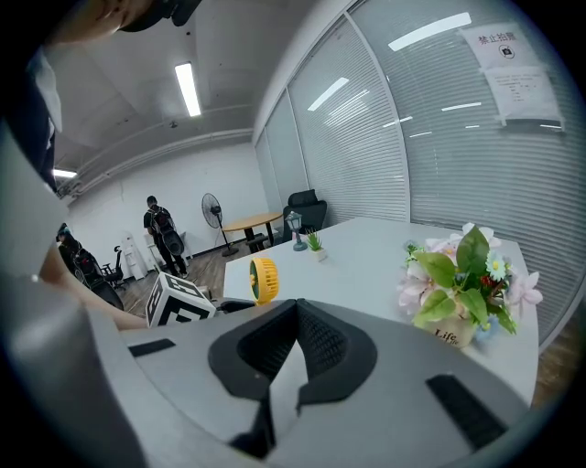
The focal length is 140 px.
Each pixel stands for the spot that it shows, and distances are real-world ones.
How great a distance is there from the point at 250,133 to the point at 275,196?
1.788m

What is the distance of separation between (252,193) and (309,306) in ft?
12.038

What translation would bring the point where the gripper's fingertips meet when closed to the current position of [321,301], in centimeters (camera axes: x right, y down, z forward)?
(7.4, 12.6, 23.1)

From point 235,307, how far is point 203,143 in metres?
4.096

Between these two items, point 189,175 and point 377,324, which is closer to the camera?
point 377,324

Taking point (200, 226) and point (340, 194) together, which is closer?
point (340, 194)

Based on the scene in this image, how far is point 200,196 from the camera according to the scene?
9.871ft

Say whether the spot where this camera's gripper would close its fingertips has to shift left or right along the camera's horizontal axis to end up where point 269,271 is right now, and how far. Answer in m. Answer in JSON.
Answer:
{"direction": "left", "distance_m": 0.036}

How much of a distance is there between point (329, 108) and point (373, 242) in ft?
3.700

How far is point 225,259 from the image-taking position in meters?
2.765

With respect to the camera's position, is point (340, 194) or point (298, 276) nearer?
point (298, 276)

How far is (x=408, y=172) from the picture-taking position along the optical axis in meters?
0.604

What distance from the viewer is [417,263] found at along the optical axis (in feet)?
0.522

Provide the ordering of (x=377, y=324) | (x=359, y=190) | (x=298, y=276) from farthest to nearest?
(x=359, y=190) > (x=298, y=276) > (x=377, y=324)

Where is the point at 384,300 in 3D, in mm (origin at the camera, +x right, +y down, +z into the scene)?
(212, 163, 282)

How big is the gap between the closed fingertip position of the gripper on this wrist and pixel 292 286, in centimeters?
33.6

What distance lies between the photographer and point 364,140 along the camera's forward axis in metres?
0.770

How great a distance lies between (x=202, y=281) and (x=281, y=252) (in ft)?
7.059

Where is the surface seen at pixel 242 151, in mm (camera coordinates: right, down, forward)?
(-1367, -2075, 3108)

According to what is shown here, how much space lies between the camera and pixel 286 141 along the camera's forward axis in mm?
1696

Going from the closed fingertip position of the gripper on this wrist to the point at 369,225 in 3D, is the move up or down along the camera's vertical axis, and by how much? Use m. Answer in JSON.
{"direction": "up", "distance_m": 0.098}

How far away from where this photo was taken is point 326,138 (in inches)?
42.19

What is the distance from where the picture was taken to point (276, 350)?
0.247ft

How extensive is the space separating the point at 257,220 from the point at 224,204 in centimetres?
190.7

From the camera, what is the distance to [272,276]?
217 mm

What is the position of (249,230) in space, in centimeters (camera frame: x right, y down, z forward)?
(-66.5, -2.6, 193.1)

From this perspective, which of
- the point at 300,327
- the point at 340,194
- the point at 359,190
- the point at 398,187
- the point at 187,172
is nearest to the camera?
the point at 300,327
